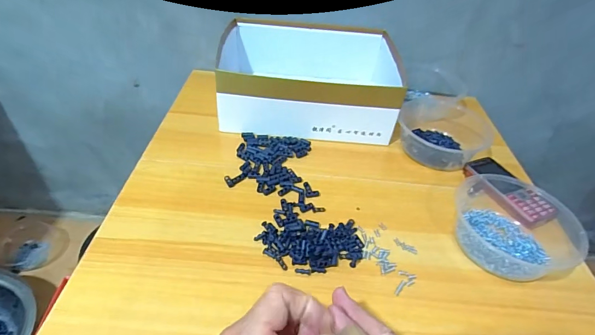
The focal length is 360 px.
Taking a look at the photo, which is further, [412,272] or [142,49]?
[142,49]

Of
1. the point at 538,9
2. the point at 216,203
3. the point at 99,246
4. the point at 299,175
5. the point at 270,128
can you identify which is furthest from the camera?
the point at 538,9

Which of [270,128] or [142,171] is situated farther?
[270,128]

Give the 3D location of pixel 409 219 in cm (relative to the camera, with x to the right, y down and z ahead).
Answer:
(15.1, 7.0, 48.6)

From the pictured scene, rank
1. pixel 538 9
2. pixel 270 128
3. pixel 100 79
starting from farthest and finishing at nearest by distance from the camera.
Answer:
pixel 100 79, pixel 538 9, pixel 270 128

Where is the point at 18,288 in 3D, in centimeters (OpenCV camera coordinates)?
(-62.6, 27.1, 81.2)

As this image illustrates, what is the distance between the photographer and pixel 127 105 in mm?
822

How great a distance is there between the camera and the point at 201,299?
0.375 metres

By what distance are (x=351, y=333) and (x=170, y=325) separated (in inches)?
7.65

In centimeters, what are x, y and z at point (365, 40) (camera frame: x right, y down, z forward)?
(13.2, -24.9, 70.9)

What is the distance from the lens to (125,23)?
2.285 feet

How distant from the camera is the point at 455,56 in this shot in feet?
2.361

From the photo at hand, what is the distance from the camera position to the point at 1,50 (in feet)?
2.383

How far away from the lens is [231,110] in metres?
0.575

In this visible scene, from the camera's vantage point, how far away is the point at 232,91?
0.557 meters

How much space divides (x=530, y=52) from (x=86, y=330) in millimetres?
861

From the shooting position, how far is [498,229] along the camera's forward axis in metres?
0.481

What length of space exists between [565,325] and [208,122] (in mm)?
551

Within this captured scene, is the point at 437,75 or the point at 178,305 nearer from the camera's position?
the point at 178,305

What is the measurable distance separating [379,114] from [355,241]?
8.95 inches

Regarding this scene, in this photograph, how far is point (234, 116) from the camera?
58.1 centimetres

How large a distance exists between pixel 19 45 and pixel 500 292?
36.55 inches

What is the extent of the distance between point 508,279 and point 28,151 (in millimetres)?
1084
